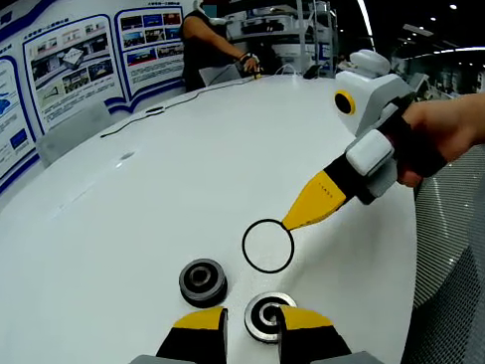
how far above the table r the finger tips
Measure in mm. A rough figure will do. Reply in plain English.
The drop is 55 millimeters.
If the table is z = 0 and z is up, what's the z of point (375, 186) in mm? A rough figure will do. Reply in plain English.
It's 90 millimeters up.
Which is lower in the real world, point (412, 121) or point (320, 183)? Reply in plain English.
It's point (320, 183).
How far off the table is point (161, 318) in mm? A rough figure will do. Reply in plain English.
Its height is 0 millimeters.
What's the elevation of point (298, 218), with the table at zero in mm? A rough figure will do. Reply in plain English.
Its height is 69 millimeters.
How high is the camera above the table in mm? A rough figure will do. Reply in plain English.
The camera is at 176 millimeters.
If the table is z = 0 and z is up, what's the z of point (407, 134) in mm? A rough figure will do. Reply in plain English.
Its height is 126 millimeters.
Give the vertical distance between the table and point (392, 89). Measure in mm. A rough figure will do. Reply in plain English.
Its height is 156 millimeters.
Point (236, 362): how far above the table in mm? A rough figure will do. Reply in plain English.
Its height is 0 millimeters.
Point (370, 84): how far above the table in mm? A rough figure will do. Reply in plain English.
It's 156 millimeters up.
